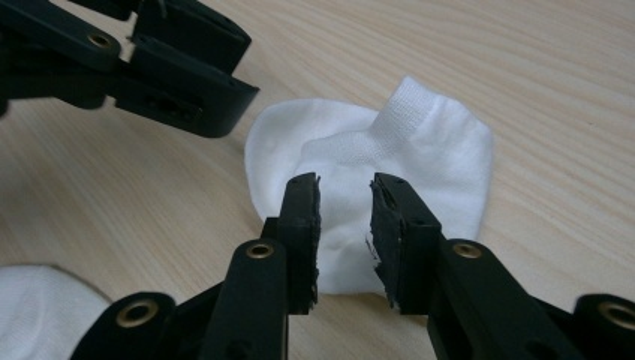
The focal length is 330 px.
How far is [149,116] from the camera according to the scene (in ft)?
0.33

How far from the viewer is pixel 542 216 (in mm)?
140

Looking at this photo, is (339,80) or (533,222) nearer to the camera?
(533,222)

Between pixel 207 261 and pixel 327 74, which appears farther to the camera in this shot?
pixel 327 74

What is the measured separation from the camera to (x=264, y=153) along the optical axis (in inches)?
5.48

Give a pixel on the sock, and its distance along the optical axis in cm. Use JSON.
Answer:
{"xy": [418, 150], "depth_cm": 12.9}

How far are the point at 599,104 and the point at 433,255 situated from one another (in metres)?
0.16

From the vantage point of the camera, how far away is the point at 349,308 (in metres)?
0.13

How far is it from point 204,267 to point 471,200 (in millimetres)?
112

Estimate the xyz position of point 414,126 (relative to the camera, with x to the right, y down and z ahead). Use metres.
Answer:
(0.038, -0.021, 0.127)

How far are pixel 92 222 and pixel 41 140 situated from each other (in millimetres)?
65

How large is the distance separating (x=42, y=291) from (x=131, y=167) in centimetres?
6.3

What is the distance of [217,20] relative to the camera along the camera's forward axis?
0.13 m

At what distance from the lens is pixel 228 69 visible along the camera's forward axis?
5.47 inches

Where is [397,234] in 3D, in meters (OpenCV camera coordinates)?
(0.018, 0.013, 0.074)

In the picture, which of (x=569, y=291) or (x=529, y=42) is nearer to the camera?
(x=569, y=291)

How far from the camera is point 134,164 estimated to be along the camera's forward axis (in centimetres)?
16.3

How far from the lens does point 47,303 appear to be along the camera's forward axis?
12.8 cm
